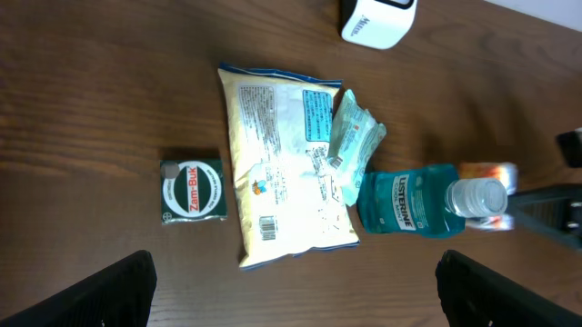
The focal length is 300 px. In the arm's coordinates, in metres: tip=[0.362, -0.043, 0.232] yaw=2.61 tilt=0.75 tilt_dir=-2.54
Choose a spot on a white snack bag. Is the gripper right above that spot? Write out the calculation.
White snack bag: pixel (289, 199)
Spot straight below the gripper: (210, 238)
Offset right in the image ≈ 0.072 m
Offset up in the image ≈ 0.041 m
Image right, in the arm's axes = (cos(yaw), sin(yaw)) = (cos(2.61), sin(2.61)) = (-0.862, 0.507)
Image up, in the arm's axes = (-sin(yaw), cos(yaw)) = (-0.507, -0.862)
Move = offset right × image right + offset up × image up = 0.072 × (-0.862, 0.507) + 0.041 × (-0.507, -0.862) = (-0.083, 0.001) m
New position = tip + move = (0.362, -0.043) + (-0.083, 0.001) = (0.279, -0.042) m
Length of the move = √((-0.083)² + 0.001²) = 0.083 m
Lined up (within 0.02 m)? 0.083 ≥ 0.02, so no
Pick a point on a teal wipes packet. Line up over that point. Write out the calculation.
Teal wipes packet: pixel (358, 133)
Spot straight below the gripper: (210, 238)
Offset right in the image ≈ 0.163 m
Offset up in the image ≈ 0.126 m
Image right, in the arm's axes = (cos(yaw), sin(yaw)) = (cos(2.61), sin(2.61)) = (-0.862, 0.507)
Image up, in the arm's axes = (-sin(yaw), cos(yaw)) = (-0.507, -0.862)
Move = offset right × image right + offset up × image up = 0.163 × (-0.862, 0.507) + 0.126 × (-0.507, -0.862) = (-0.204, -0.026) m
New position = tip + move = (0.362, -0.043) + (-0.204, -0.026) = (0.158, -0.069) m
Length of the move = √((-0.204)² + (-0.026)²) = 0.206 m
Lined up before the move (within 0.02 m)? 0.206 ≥ 0.02, so no
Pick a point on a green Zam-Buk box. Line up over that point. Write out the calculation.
Green Zam-Buk box: pixel (193, 177)
Spot straight below the gripper: (210, 238)
Offset right in the image ≈ -0.024 m
Offset up in the image ≈ 0.060 m
Image right, in the arm's axes = (cos(yaw), sin(yaw)) = (cos(2.61), sin(2.61)) = (-0.862, 0.507)
Image up, in the arm's axes = (-sin(yaw), cos(yaw)) = (-0.507, -0.862)
Move = offset right × image right + offset up × image up = -0.024 × (-0.862, 0.507) + 0.060 × (-0.507, -0.862) = (-0.010, -0.064) m
New position = tip + move = (0.362, -0.043) + (-0.010, -0.064) = (0.352, -0.107) m
Length of the move = √((-0.010)² + (-0.064)²) = 0.065 m
Lined up before the move (within 0.02 m)? 0.065 ≥ 0.02, so no
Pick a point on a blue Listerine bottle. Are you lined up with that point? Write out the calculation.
Blue Listerine bottle: pixel (419, 201)
Spot straight below the gripper: (210, 238)
Offset right in the image ≈ 0.184 m
Offset up in the image ≈ 0.039 m
Image right, in the arm's axes = (cos(yaw), sin(yaw)) = (cos(2.61), sin(2.61)) = (-0.862, 0.507)
Image up, in the arm's axes = (-sin(yaw), cos(yaw)) = (-0.507, -0.862)
Move = offset right × image right + offset up × image up = 0.184 × (-0.862, 0.507) + 0.039 × (-0.507, -0.862) = (-0.178, 0.060) m
New position = tip + move = (0.362, -0.043) + (-0.178, 0.060) = (0.184, 0.017) m
Length of the move = √((-0.178)² + 0.060²) = 0.188 m
Lined up (within 0.02 m)? 0.188 ≥ 0.02, so no
